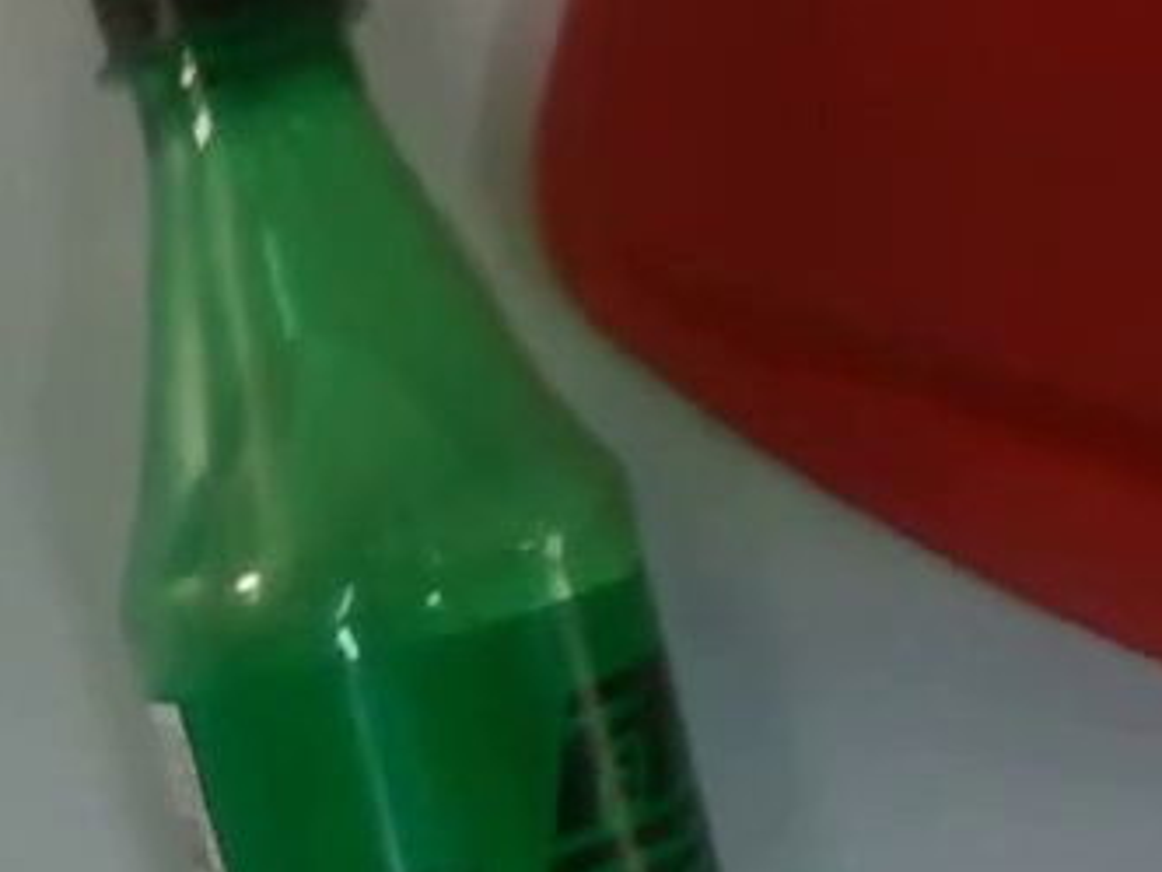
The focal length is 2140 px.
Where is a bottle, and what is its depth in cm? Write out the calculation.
Location: (390, 611)
Edge pixels: (181, 804), (671, 684)
Size in pixels = √((671 − 181)² + (804 − 684)²) = 504 px
True size ≈ 5.7 cm
Depth = focal length × true size ÷ size in pixels = 2140 × 5.7 ÷ 504 = 24.2 cm
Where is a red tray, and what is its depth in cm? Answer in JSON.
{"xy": [988, 183], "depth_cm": 28.8}
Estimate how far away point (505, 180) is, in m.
0.281
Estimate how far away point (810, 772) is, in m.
0.297
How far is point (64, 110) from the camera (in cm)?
27.2
